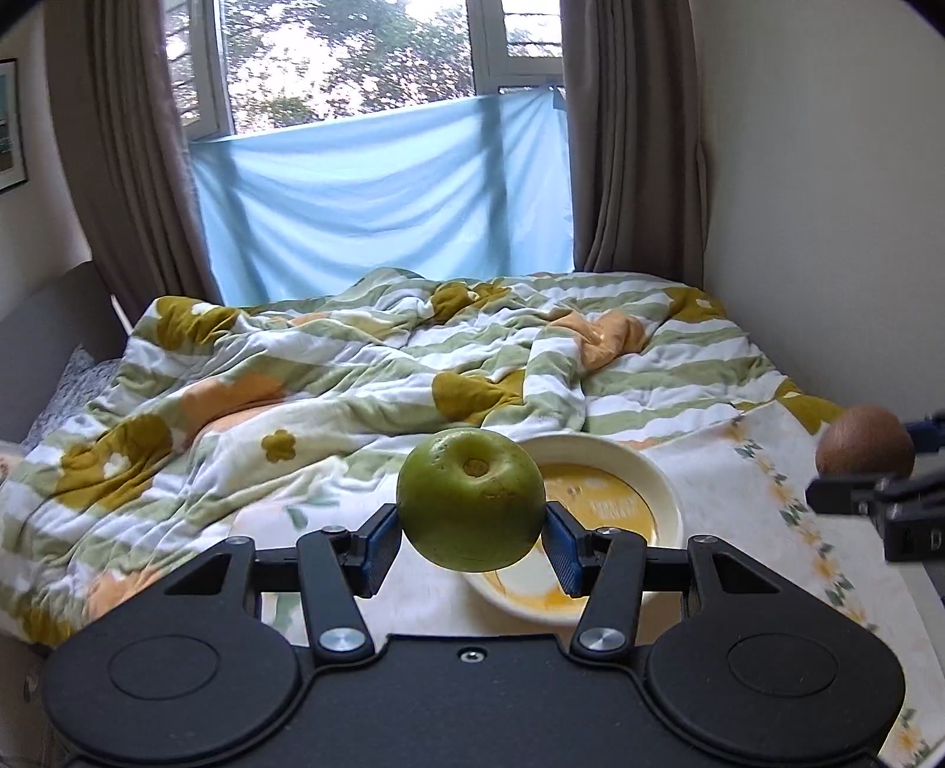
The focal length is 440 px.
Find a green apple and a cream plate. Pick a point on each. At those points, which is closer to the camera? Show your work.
Green apple: pixel (471, 491), depth ≈ 12.1 cm
Cream plate: pixel (605, 484), depth ≈ 38.8 cm
Depths: 12.1 < 38.8
Closer to the camera: green apple
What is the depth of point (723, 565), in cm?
8.5
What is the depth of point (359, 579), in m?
0.101
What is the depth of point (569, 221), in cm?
142.6
